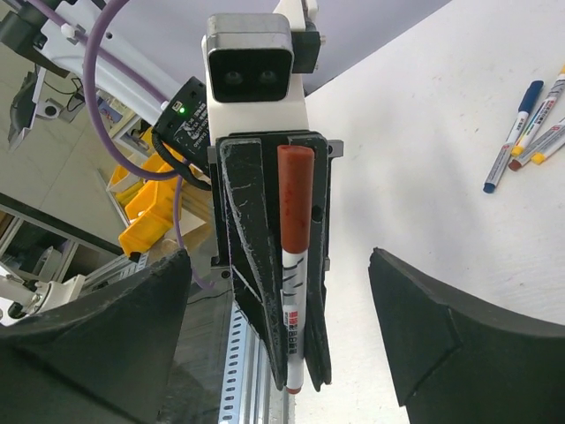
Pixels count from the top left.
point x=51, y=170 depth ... 98.4 inches
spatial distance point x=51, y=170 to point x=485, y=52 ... 112.0 inches
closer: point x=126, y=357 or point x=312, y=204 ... point x=126, y=357
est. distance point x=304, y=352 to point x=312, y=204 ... 2.9 inches
